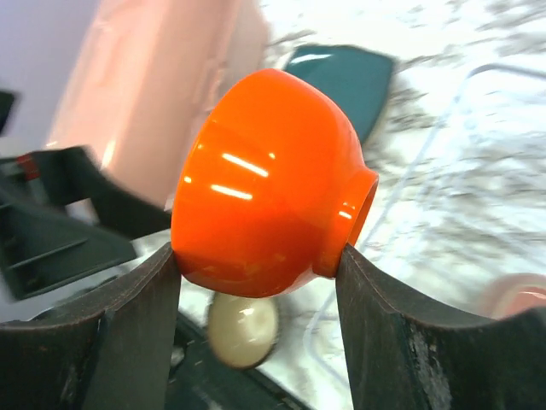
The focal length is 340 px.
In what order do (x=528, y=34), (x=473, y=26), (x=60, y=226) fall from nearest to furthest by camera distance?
(x=60, y=226) < (x=528, y=34) < (x=473, y=26)

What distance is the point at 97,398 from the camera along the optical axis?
71 millimetres

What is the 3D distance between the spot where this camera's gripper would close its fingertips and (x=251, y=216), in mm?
35

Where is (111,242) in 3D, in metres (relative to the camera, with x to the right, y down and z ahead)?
(-0.112, 0.024, 0.227)

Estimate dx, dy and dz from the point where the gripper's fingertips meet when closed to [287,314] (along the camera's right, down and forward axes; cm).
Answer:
(2.3, 12.4, 29.7)

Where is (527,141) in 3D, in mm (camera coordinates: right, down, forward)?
(272, -71, 357)

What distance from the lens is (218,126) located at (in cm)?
11.8

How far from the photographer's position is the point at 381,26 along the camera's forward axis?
0.495 m

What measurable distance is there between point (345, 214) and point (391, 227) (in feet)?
0.991

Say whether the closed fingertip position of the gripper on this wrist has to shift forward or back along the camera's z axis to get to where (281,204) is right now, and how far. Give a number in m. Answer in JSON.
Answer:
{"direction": "back", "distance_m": 0.031}

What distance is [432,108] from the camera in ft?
1.382

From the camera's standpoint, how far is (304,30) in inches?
22.61

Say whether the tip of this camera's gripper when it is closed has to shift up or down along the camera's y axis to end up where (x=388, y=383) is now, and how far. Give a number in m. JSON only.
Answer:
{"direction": "down", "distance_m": 0.021}

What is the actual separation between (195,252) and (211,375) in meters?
0.426

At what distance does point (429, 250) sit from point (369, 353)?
32.3 cm

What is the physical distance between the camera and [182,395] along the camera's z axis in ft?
1.630

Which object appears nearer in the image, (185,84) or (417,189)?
(417,189)

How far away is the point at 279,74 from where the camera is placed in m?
0.140

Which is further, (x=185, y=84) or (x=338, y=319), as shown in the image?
(x=185, y=84)

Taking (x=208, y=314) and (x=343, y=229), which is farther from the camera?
(x=208, y=314)

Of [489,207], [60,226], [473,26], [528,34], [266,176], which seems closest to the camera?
[266,176]

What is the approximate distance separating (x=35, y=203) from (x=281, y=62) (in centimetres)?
46.9

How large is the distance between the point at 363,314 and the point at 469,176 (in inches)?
13.65

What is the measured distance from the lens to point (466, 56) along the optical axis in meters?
0.416

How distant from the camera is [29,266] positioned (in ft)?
0.748

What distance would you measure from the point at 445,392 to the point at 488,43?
48.0 cm

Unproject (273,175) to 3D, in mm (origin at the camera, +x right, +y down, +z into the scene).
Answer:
(-1, -11, 117)
